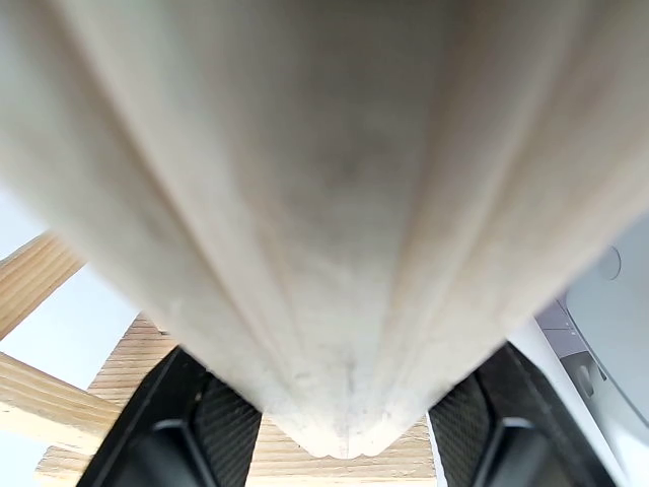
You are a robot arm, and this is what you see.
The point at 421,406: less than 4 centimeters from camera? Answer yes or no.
No
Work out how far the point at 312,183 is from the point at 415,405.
57 millimeters
